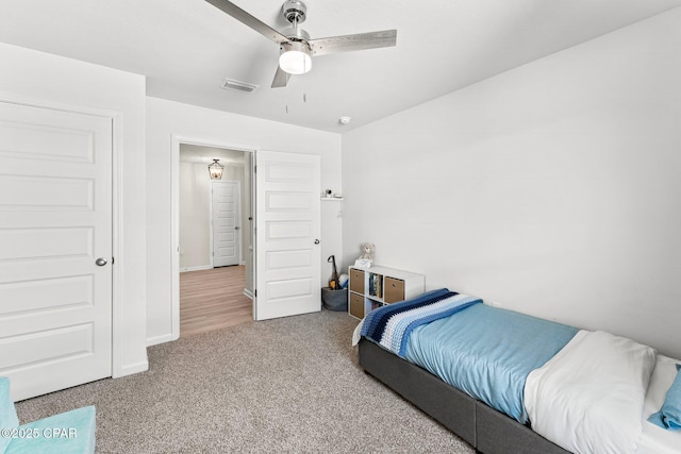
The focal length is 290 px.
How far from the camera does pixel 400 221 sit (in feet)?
12.0

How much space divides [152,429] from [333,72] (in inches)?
116

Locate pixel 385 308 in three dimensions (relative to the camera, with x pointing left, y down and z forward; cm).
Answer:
(-38, 69, 250)

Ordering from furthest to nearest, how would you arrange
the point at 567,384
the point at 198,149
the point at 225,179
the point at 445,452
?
the point at 225,179, the point at 198,149, the point at 445,452, the point at 567,384

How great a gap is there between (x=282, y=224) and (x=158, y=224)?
142 centimetres

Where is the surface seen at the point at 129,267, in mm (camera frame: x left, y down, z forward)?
(1849, 354, 2576)

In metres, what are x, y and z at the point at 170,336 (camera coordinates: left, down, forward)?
(1.85, 1.20, 3.21)

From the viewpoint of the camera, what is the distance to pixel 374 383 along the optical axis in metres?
2.41

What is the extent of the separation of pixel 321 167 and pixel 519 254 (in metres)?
2.88

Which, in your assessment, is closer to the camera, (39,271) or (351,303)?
(39,271)

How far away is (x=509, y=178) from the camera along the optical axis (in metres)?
2.58

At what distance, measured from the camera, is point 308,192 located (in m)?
4.14

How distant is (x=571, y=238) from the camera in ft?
7.29

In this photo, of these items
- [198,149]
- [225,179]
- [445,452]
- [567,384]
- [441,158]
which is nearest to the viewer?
[567,384]

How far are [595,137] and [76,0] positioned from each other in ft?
11.3

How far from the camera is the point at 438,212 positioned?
3.21 m

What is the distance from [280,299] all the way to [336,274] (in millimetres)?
950

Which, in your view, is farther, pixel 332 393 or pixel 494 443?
pixel 332 393

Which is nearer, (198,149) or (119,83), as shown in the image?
(119,83)

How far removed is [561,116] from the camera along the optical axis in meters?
2.26

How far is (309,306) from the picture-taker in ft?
13.6

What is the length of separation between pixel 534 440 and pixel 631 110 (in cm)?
213

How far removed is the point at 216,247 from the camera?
7.57m
